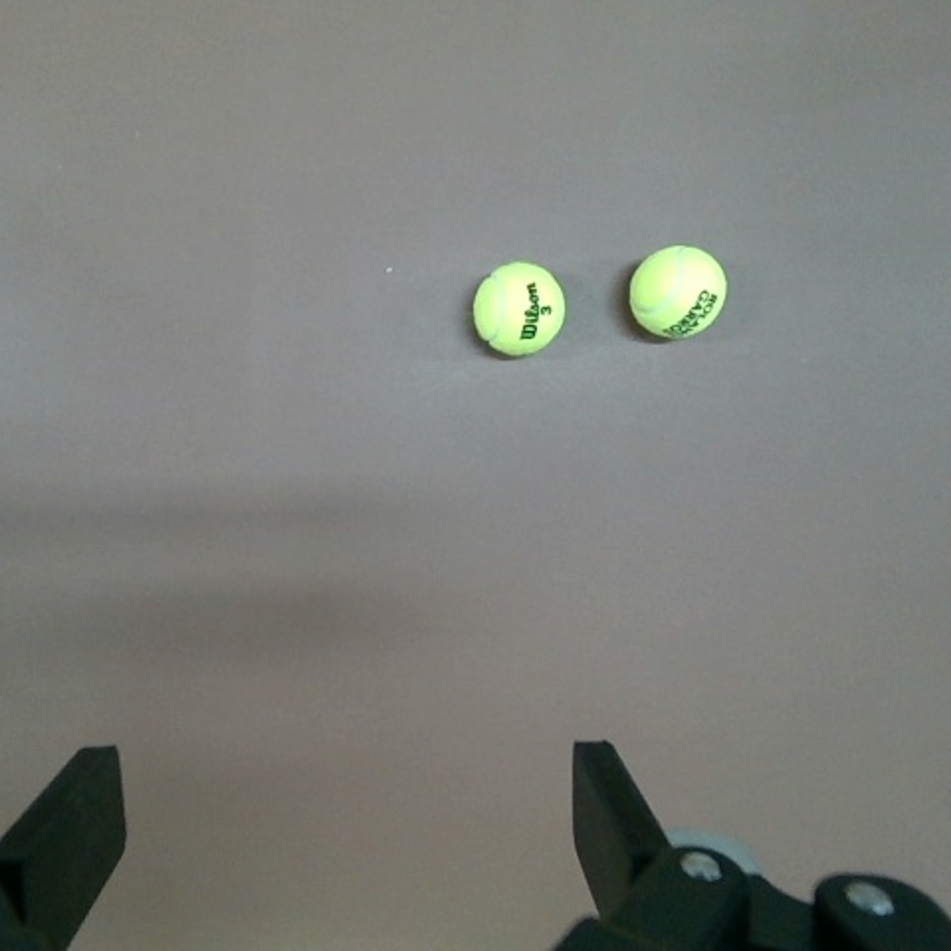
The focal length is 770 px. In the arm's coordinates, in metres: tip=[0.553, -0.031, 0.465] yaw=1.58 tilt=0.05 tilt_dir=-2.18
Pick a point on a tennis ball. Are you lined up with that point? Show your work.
Tennis ball: at (520, 302)
Going straight down, the gripper lands at: (404, 502)
Gap right in the picture ≈ 0.087 m
Gap up in the picture ≈ 0.152 m
Picture right, in the arm's axes = (cos(yaw), sin(yaw)) = (cos(1.58), sin(1.58)) = (-0.009, 1.000)
Picture up, in the arm's axes = (-sin(yaw), cos(yaw)) = (-1.000, -0.009)
Move = gap right × picture right + gap up × picture up = 0.087 × (-0.009, 1.000) + 0.152 × (-1.000, -0.009) = (-0.153, 0.086) m
Target = tip + move = (0.553, -0.031) + (-0.153, 0.086) = (0.400, 0.055) m
Length of the move = √((-0.153)² + 0.086²) = 0.176 m
Lined up (within 0.02 m)? 0.176 ≥ 0.02, so no
